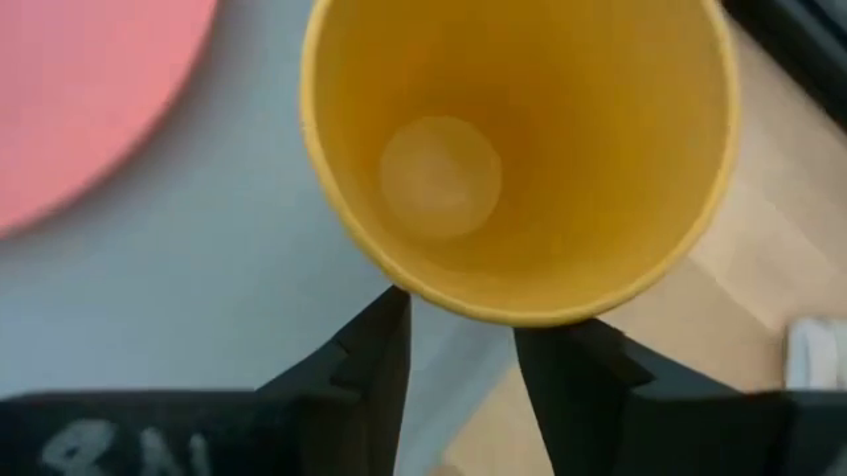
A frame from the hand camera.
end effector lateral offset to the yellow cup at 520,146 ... 2 centimetres right
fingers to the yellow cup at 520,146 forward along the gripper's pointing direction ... 4 centimetres
